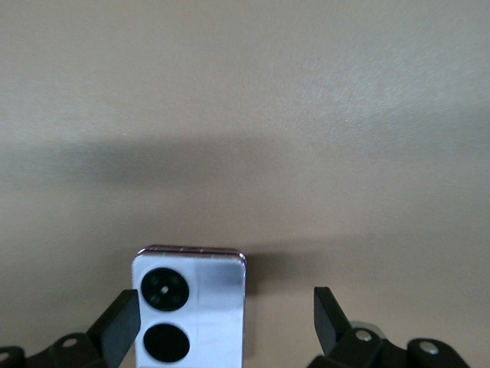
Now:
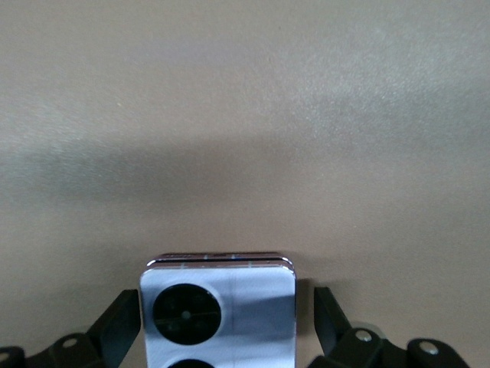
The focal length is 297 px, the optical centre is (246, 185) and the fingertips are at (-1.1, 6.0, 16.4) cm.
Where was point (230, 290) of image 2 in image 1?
[197, 274]
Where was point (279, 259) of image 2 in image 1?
[234, 254]
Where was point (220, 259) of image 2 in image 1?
[191, 251]
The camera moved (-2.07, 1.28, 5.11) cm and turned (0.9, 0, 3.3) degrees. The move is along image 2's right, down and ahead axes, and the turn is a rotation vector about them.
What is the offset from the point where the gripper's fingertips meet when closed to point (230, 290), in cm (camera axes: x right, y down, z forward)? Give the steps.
Match in image 1: (197, 274)
Lens distortion: small
With the camera's turn undone = (197, 274) rotated by (-0.9, 0, -3.3) degrees = (202, 282)
Shift in x = 202 - 230 = -28 px
Pixels from centre = 202 - 246 = -44 px
Depth = (focal length · move right - pixels from centre · move ahead) / shift = (297 · (-2.07) - (-44) · 5.11) / (-28) = (-614.79 - (-224.84)) / (-28) = -389.95 / (-28) = 13.9 cm
Right of the camera = (x - centre x) · depth / focal length = (230 - 246) · 13.9 / 297 = -0.7 cm
Down from the camera = (y - centre y) · depth / focal length = (290 - 185) · 13.9 / 297 = 4.9 cm
From the fingertips = (right, down, depth) - fingertips = (-0.7, 4.9, 13.9) - (-1.1, 6.0, 16.4) = (0.4, -1.1, -2.5) cm
Between the fingers? maybe
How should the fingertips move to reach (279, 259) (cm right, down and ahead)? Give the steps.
Match in image 1: (234, 254)
Lens distortion: small
With the camera's turn undone = (234, 254) rotated by (-0.9, 0, -3.3) degrees = (238, 260)
Shift in x = 238 - 279 = -41 px
Pixels from centre = 238 - 246 = -8 px
Depth = (focal length · move right - pixels from centre · move ahead) / shift = (297 · (-2.07) - (-8) · 5.11) / (-41) = (-614.79 - (-40.88)) / (-41) = -573.91 / (-41) = 14.0 cm
Right of the camera = (x - centre x) · depth / focal length = (279 - 246) · 14.0 / 297 = 1.6 cm
Down from the camera = (y - centre y) · depth / focal length = (259 - 185) · 14.0 / 297 = 3.5 cm
From the fingertips = (right, down, depth) - fingertips = (1.6, 3.5, 14.0) - (-1.1, 6.0, 16.4) = (2.7, -2.5, -2.4) cm
Between the fingers? no
